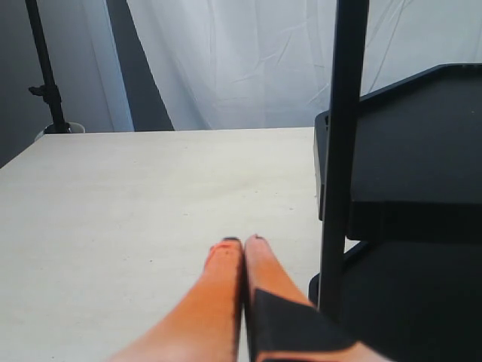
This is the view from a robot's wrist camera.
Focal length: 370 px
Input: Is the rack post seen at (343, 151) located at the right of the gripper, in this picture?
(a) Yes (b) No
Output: (a) Yes
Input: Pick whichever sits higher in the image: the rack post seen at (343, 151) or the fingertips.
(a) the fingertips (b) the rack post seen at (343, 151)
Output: (b) the rack post seen at (343, 151)
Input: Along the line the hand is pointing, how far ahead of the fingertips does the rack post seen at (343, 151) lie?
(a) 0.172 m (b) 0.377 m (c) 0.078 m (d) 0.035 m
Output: (c) 0.078 m
